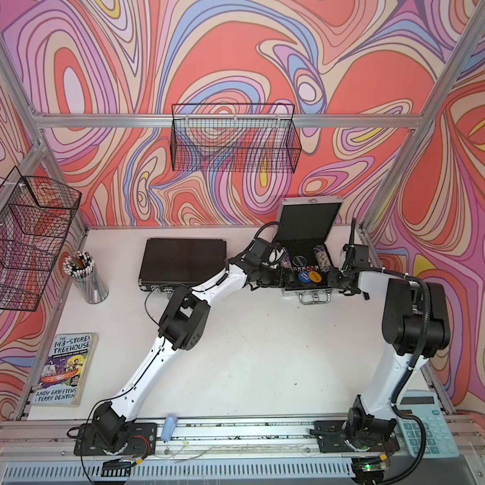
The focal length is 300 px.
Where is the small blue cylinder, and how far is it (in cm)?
(171, 421), 74.1 cm
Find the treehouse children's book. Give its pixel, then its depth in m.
(67, 368), 0.834 m
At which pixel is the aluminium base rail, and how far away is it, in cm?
(281, 445), 74.2 cm
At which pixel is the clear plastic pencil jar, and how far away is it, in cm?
(79, 264), 91.1 cm
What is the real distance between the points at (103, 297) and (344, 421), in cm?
79.8
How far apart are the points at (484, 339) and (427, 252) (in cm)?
28.5
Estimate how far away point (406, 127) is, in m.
0.921
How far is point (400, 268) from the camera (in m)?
1.046
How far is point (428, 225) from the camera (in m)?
0.909
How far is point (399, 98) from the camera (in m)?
0.888
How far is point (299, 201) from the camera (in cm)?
96.2
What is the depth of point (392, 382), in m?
0.592
